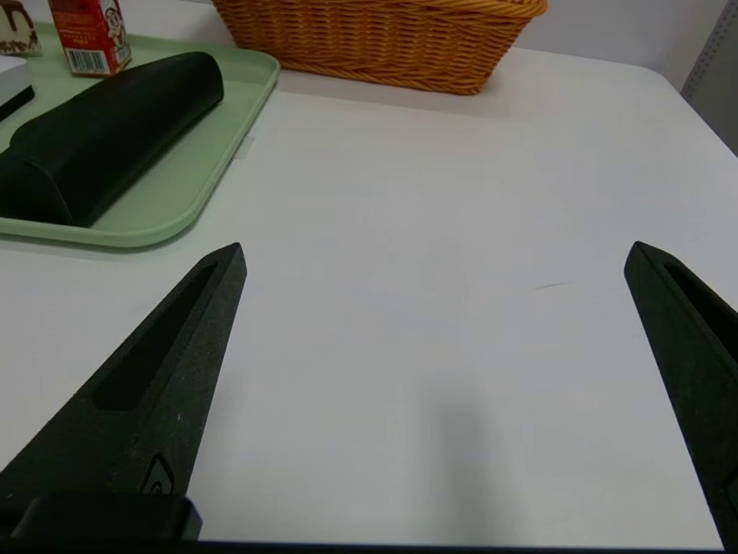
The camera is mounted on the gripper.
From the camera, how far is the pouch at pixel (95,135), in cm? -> Seen from the camera, the pouch at pixel (95,135) lies at a depth of 26.5 cm.
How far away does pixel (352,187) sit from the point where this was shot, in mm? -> The distance between the lens and pixel (352,187) is 320 mm.
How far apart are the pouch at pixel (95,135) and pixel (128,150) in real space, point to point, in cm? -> The distance separating the pouch at pixel (95,135) and pixel (128,150) is roughly 1.9 cm.
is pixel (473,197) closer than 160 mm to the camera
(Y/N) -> N.
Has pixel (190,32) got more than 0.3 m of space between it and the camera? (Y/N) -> Y.
